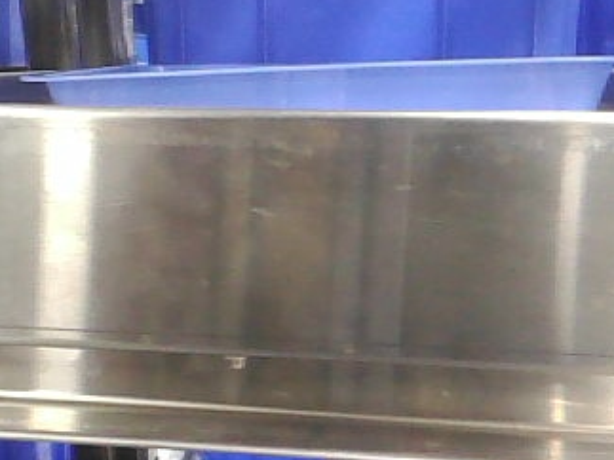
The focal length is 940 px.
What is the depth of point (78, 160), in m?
0.259
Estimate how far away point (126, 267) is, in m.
0.267
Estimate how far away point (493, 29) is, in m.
0.716
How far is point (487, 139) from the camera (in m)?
0.242
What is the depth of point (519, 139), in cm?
24.0
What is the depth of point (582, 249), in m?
0.246
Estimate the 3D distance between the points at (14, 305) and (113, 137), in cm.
5.7
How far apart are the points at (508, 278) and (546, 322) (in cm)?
1.6
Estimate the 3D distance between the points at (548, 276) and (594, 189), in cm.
2.5
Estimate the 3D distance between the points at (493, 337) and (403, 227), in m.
0.039
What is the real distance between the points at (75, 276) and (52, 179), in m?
0.028
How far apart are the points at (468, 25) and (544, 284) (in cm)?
52.2
